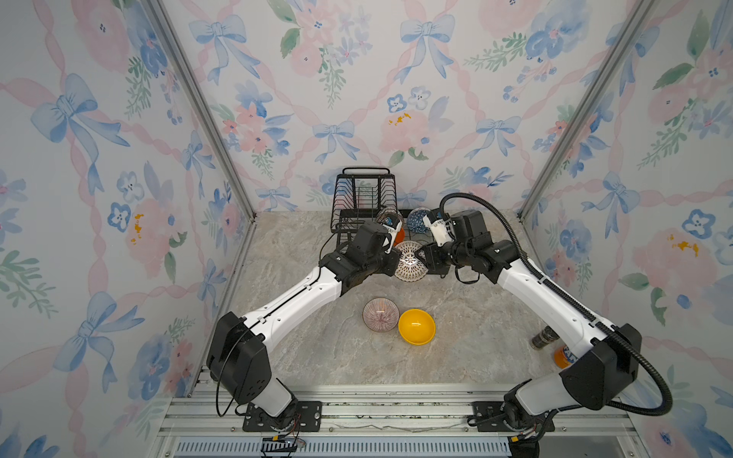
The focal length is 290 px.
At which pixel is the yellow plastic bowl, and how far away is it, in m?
(417, 326), 0.879 m
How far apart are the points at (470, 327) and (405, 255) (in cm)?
33.8
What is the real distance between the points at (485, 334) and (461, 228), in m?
0.457
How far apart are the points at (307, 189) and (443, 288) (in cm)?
66.0
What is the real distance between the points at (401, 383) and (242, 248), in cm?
80.9
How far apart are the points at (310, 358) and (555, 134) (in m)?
1.100
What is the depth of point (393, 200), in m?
0.922
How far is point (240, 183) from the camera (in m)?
1.119
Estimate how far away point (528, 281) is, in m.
0.511
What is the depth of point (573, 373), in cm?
45.4
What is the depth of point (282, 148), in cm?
102.8
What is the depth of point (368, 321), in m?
0.894
